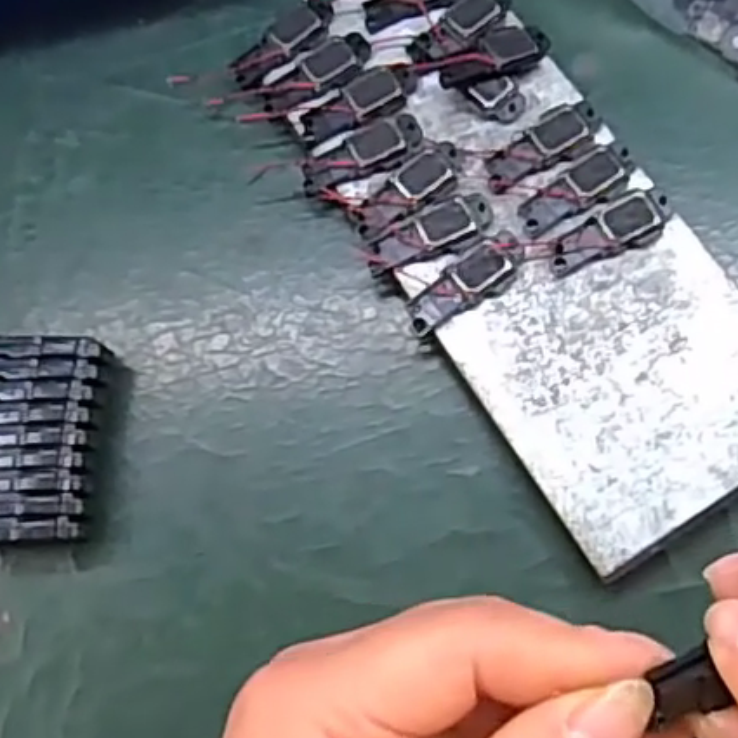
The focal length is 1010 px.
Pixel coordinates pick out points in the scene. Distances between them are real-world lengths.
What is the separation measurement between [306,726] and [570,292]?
14.9 centimetres

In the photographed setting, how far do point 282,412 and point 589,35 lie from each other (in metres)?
0.16

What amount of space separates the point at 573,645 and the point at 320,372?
0.13 m

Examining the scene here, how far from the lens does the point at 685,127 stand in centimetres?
30.7

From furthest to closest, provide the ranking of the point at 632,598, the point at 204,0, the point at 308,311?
the point at 204,0
the point at 308,311
the point at 632,598

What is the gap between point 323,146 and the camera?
31.0 cm

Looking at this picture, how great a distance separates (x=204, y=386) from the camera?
0.987 feet

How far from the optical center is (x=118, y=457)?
0.30 m

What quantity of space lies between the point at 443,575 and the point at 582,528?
0.04m

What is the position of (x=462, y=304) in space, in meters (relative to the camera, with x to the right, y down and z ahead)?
(0.027, -0.019, 0.288)

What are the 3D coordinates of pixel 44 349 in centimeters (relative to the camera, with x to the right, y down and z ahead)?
(-9.1, -0.6, 29.4)

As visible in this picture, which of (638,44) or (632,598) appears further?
(638,44)

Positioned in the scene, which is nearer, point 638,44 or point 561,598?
point 561,598

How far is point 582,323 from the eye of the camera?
284 millimetres

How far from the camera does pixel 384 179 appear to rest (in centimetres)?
30.2

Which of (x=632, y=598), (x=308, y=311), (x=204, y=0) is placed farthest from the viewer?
(x=204, y=0)

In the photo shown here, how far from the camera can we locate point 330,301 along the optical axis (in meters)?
0.31

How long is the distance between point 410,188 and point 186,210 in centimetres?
7.2

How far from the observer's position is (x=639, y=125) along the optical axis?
1.017 feet

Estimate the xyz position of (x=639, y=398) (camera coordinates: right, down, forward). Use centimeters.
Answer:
(7.5, 0.8, 27.5)

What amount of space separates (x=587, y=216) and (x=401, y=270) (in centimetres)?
5.7

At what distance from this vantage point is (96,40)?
0.34 m

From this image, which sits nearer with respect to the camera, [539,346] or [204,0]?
[539,346]
